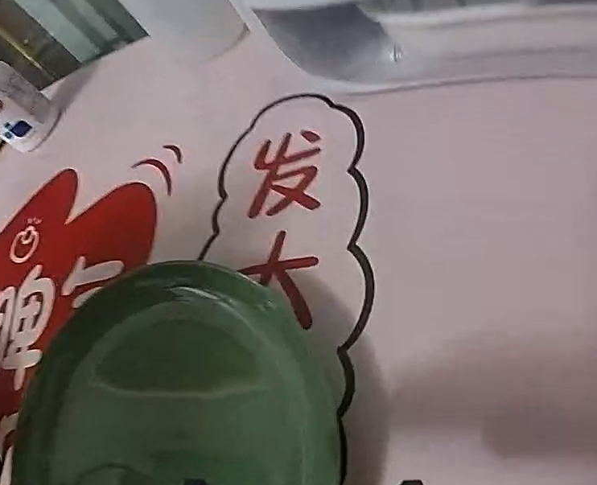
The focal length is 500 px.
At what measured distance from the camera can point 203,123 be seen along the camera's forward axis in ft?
0.955

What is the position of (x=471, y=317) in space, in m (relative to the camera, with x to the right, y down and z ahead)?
(0.064, 0.026, 0.173)

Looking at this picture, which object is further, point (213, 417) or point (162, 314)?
point (162, 314)

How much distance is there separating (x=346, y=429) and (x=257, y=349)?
47mm

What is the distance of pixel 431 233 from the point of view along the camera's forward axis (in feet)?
0.643

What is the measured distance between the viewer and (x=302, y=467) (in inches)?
6.26

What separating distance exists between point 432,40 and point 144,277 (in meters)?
0.169

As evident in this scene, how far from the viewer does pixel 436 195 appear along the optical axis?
0.669ft

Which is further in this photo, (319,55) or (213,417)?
(319,55)

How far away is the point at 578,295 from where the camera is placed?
0.526 feet

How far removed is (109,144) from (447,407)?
0.923 ft

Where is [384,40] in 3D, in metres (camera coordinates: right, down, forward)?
(0.040, -0.100, 0.224)

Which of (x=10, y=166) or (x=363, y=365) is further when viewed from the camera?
(x=10, y=166)

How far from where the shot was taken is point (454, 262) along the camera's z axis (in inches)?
7.32

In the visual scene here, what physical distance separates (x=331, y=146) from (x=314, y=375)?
0.120 metres

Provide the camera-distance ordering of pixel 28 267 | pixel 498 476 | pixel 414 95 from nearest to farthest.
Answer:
pixel 498 476, pixel 414 95, pixel 28 267

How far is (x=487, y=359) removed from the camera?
0.163 m

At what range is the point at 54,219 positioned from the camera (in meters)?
0.315

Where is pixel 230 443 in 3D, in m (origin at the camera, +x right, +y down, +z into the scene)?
(-0.027, 0.078, 0.180)

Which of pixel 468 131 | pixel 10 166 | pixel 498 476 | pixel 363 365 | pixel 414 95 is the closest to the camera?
pixel 498 476

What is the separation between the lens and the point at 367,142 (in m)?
0.232

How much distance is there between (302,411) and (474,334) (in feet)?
0.225

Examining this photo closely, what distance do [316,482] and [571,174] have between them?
0.160 metres
